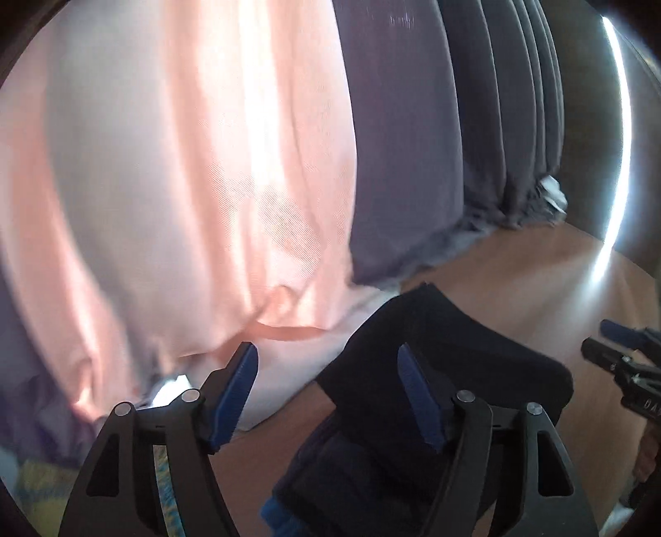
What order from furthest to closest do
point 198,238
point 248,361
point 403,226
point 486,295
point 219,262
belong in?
1. point 486,295
2. point 403,226
3. point 219,262
4. point 198,238
5. point 248,361

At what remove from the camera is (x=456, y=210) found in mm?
409

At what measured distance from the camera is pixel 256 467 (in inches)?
10.50

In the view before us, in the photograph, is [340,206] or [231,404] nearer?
[231,404]

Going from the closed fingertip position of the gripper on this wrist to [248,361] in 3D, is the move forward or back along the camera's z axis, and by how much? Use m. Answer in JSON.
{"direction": "back", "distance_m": 0.029}

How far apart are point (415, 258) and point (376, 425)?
1.355 feet

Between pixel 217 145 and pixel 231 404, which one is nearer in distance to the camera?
pixel 231 404

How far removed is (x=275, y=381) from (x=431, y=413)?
1.015ft

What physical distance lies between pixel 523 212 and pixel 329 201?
69.9 centimetres

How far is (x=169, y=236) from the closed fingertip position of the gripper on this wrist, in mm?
131

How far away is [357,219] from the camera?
370 millimetres

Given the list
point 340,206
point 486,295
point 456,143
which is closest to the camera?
point 340,206

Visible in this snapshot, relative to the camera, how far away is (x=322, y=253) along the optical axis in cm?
25.6

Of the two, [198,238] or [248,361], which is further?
[198,238]

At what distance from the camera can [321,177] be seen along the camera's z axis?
0.21 metres

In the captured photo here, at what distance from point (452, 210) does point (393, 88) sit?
0.24m

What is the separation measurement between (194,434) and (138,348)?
16.8 centimetres

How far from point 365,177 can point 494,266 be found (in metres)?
0.39

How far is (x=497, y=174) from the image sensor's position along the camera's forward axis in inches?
17.09

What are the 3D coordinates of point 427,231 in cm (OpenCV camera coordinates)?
(16.5, -8.3, 39.4)

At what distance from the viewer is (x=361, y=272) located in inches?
16.48

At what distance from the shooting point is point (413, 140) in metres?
0.29

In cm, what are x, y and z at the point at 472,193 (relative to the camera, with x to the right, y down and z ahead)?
(34.7, -21.0, 50.9)

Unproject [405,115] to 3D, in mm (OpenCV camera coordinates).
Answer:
(100, -214, 266)

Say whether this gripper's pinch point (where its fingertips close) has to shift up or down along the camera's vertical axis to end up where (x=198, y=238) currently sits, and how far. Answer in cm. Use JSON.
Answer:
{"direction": "up", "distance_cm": 6.9}

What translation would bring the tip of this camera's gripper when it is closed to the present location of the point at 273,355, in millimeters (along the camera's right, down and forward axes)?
(-81, 76, 231)

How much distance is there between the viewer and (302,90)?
0.17m
